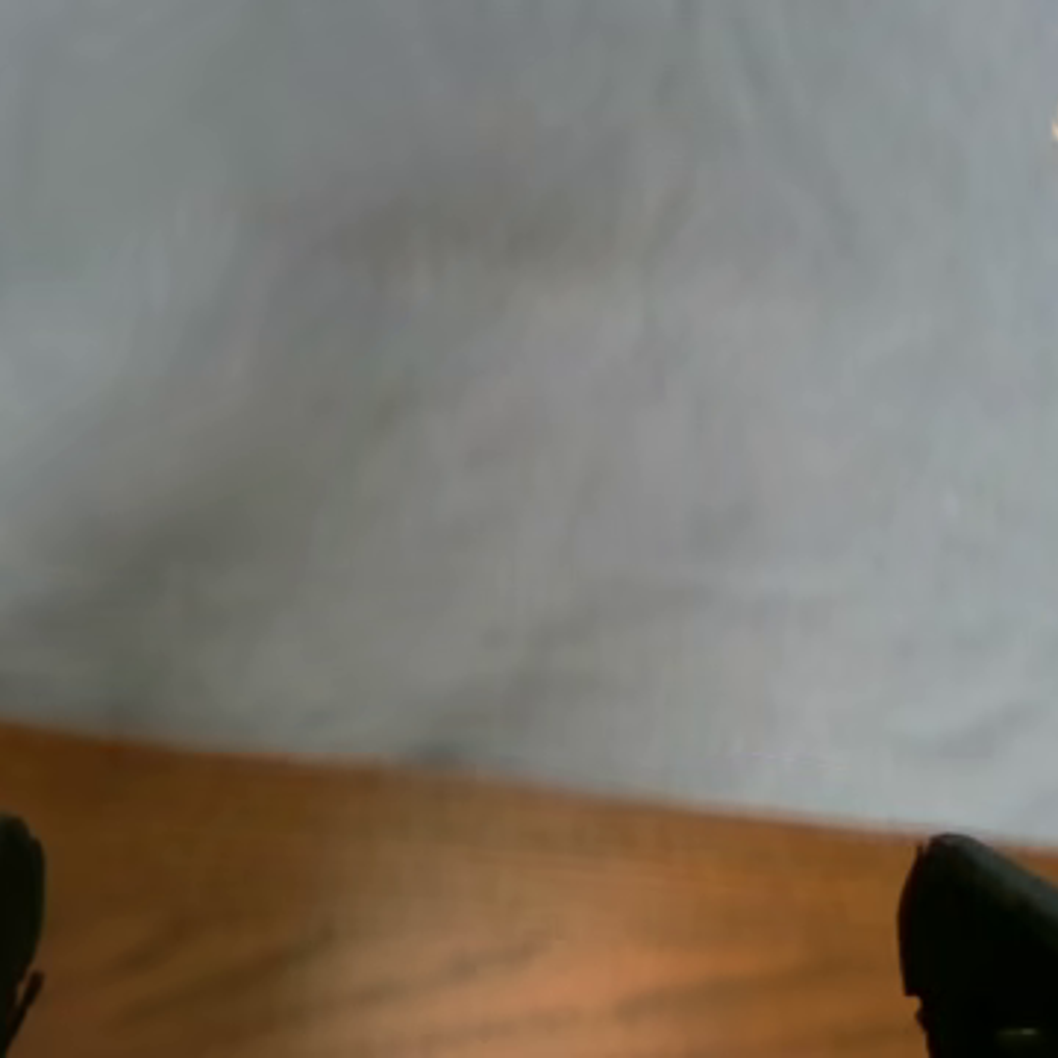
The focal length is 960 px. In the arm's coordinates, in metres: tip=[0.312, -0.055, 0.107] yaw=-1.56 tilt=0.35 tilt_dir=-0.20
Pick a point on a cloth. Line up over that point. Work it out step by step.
Cloth: at (656, 398)
Going straight down, the gripper lands at: (436, 623)
Offset right in the image ≈ 0.048 m
Offset up in the image ≈ 0.049 m
Image right, in the arm's axes = (cos(yaw), sin(yaw)) = (cos(-1.56), sin(-1.56)) = (0.011, -1.000)
Image up, in the arm's axes = (-sin(yaw), cos(yaw)) = (1.000, 0.011)
Move = offset right × image right + offset up × image up = 0.048 × (0.011, -1.000) + 0.049 × (1.000, 0.011) = (0.050, -0.047) m
Target = tip + move = (0.312, -0.055) + (0.050, -0.047) = (0.362, -0.102) m
Length of the move = √(0.050² + (-0.047)²) = 0.069 m
Lined up before the move (within 0.02 m)? 0.069 ≥ 0.02, so no
